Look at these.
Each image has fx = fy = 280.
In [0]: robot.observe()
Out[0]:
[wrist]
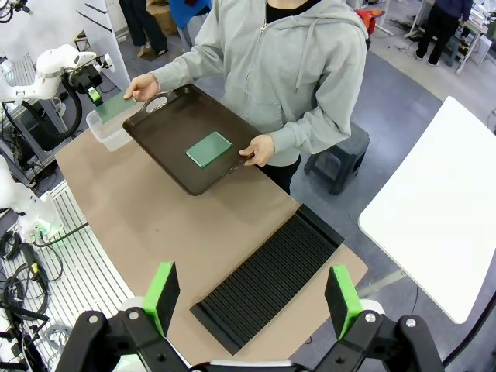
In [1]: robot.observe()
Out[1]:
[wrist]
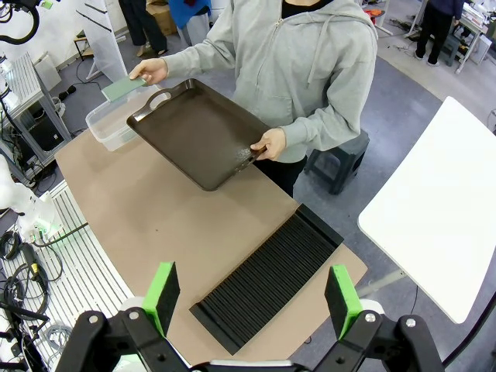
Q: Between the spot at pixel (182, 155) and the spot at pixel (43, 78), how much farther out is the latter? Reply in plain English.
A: 161.6 centimetres, approximately.
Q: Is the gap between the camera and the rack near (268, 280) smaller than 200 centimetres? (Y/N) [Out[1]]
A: Y
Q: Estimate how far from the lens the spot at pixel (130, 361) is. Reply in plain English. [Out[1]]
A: About 76.5 centimetres.
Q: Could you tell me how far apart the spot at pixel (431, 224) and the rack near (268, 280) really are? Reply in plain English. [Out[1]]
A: Around 66.9 centimetres, point to point.
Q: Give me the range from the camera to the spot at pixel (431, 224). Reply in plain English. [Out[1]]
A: It's roughly 90.7 centimetres from the lens.
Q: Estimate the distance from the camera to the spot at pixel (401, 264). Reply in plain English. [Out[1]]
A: Estimated at 83.7 centimetres.
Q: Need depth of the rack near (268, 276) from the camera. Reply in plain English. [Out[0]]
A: Looks like 80.0 centimetres.
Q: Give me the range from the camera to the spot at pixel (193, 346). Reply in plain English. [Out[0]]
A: I'd say 70.9 centimetres.
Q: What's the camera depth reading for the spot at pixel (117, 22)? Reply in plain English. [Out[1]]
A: Approximately 285.7 centimetres.
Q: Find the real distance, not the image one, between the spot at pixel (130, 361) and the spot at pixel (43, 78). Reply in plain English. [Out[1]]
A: 317.8 centimetres
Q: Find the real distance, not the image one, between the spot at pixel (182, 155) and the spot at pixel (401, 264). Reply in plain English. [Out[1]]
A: Straight line: 79.9 centimetres.
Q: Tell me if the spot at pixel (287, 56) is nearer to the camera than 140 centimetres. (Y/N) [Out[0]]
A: Y
